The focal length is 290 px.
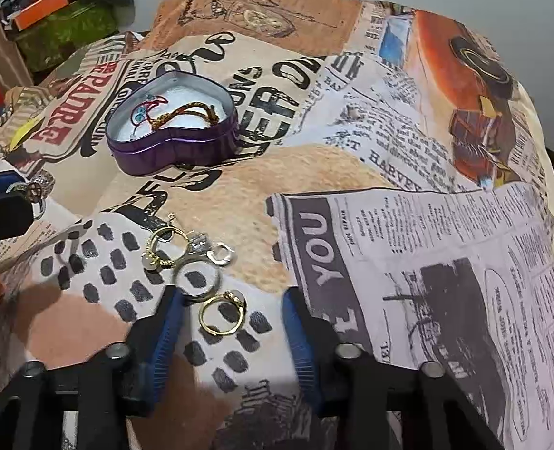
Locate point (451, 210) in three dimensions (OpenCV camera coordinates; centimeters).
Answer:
(13.6, -1.0, 19.8)

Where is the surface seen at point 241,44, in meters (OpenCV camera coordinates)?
(-0.035, -0.223, 0.315)

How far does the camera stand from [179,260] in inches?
5.14

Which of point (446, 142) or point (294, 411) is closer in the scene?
point (294, 411)

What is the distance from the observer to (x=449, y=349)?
13.3cm

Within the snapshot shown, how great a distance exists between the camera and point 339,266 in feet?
0.473

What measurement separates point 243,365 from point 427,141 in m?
0.226

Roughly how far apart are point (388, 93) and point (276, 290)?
11.28 inches

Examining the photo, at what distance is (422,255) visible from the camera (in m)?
0.170

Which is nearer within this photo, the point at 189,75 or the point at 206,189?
the point at 206,189

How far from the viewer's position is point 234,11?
420mm

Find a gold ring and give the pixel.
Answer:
(221,313)

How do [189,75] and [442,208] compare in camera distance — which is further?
[189,75]

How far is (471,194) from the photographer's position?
215mm

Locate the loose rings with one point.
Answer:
(186, 256)

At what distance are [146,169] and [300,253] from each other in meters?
0.133

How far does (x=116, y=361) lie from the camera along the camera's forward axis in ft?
0.215

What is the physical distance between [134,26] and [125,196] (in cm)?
169.7

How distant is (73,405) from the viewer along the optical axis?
2.14 inches
